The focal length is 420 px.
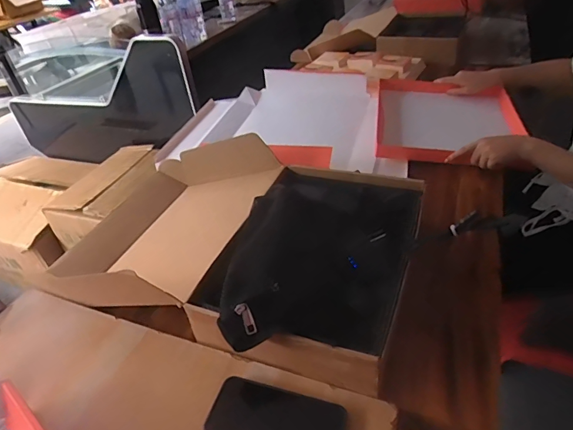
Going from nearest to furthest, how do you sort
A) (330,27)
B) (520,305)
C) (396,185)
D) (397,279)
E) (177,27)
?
(397,279)
(396,185)
(520,305)
(177,27)
(330,27)

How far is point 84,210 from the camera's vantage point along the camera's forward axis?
142.1 centimetres

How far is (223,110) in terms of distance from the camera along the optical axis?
1187 millimetres

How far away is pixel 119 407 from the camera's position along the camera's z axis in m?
0.511

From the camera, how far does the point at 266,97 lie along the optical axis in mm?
1252

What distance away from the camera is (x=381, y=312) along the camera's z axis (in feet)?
1.715

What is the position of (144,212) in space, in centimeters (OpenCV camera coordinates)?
(-30.8, -0.6, 92.0)

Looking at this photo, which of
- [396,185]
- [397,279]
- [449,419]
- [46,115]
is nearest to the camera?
[449,419]

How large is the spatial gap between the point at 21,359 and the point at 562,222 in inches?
44.01

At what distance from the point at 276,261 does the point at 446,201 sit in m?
0.394

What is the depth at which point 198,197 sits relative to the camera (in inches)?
35.20

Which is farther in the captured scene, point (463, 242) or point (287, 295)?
point (463, 242)

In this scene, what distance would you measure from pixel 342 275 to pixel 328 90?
2.405ft

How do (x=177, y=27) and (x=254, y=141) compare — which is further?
(x=177, y=27)

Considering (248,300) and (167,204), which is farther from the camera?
(167,204)

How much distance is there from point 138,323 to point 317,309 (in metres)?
0.281

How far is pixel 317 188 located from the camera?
0.735 meters

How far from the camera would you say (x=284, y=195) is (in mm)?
652

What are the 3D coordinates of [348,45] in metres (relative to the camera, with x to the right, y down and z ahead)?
(0.208, -0.569, 1.409)

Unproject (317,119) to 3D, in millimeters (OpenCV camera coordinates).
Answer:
(91, -284, 1251)

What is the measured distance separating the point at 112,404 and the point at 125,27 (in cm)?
152.1

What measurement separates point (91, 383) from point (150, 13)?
1.404 meters

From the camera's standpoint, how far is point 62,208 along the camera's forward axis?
56.62 inches
